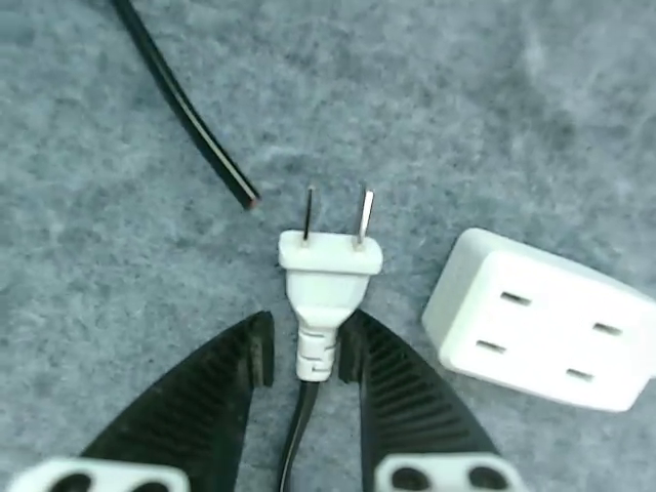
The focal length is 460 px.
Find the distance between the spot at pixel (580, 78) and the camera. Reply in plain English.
Estimated at 11.5 cm.
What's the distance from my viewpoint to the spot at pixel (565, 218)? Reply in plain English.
12.4 cm.
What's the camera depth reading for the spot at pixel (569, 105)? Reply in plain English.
Roughly 11.7 cm from the viewpoint.
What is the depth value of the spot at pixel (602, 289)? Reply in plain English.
About 11.3 cm from the camera.
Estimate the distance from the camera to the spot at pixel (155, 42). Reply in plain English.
The depth is 12.9 cm.
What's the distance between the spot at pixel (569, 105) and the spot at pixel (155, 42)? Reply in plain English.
About 11.1 cm, straight-line.
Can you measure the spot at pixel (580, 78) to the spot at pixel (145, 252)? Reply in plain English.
About 13.1 cm, straight-line.
